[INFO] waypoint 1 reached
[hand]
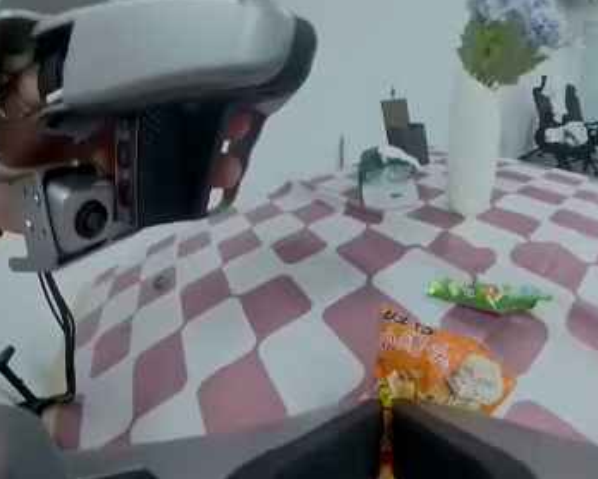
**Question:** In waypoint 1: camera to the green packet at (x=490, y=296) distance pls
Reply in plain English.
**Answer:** 16.2 cm, roughly.

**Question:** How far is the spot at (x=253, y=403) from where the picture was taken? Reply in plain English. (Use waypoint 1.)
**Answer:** The depth is 18.1 cm.

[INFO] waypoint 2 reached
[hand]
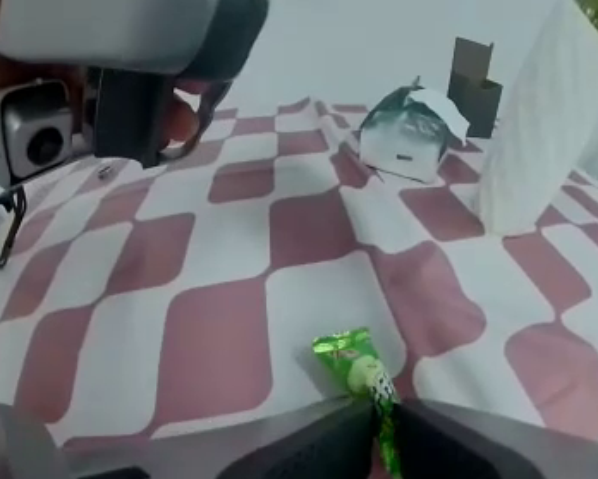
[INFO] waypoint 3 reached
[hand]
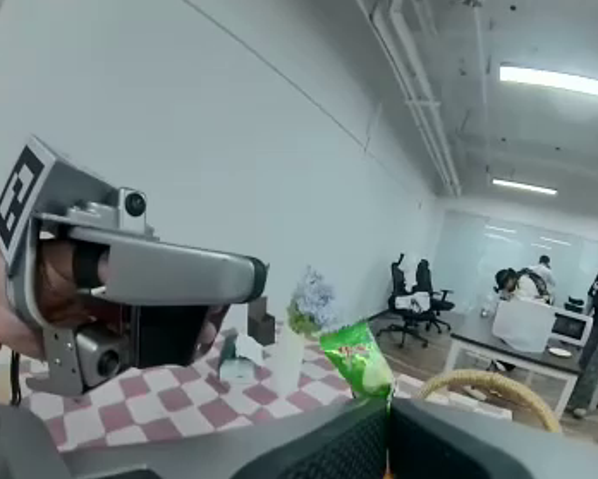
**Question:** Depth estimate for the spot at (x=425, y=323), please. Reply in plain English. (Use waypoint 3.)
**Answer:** That's 334.3 cm.

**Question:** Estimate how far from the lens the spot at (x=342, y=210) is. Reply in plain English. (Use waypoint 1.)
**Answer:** About 43.0 cm.

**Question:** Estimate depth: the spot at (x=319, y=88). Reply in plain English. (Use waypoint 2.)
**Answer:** Somewhere near 97.5 cm.

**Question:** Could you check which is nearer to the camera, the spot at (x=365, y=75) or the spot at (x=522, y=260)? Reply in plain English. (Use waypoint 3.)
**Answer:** Closer: the spot at (x=365, y=75)

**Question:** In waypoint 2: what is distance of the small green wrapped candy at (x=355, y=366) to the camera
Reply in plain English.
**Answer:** It's about 11.0 cm away.

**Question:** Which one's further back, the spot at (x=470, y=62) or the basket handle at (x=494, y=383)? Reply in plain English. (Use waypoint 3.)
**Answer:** I'd go with the spot at (x=470, y=62).

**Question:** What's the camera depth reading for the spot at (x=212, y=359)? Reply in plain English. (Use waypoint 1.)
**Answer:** About 23.3 cm.

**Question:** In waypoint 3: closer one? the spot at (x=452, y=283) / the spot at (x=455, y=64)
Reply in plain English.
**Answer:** Looks like the spot at (x=455, y=64).

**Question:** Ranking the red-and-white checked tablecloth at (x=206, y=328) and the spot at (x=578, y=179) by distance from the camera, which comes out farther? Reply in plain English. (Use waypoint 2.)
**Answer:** The spot at (x=578, y=179) is the farther one.

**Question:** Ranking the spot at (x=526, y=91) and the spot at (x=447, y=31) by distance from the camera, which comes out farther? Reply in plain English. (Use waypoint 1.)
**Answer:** The spot at (x=526, y=91) lies farther out.

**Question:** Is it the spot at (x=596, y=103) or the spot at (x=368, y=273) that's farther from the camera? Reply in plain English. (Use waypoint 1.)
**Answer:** The spot at (x=596, y=103) is the more distant one.

